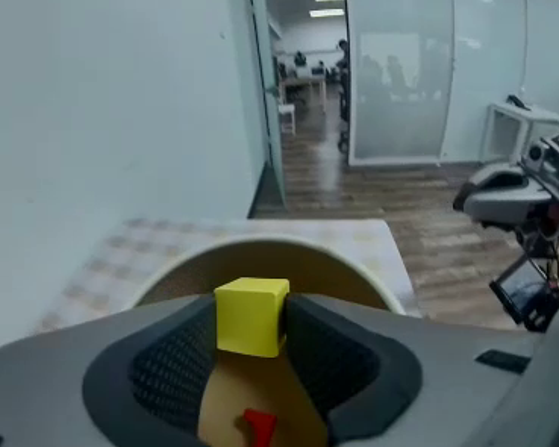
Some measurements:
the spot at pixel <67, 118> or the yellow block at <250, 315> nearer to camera the yellow block at <250, 315>
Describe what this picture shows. A gripper with dark fingers holds a yellow block over a round container with a red object in it, on a table with a checked cloth in an office-like room.
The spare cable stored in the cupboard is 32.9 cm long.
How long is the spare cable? The spare cable is 32.9 cm long.
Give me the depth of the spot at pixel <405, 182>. about 2389 millimeters
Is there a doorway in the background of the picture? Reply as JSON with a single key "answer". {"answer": "yes"}
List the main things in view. Gripper, yellow block, red object, round container, checked cloth, doorway, wooden floor, white table
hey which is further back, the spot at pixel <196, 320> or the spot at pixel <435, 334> the spot at pixel <196, 320>
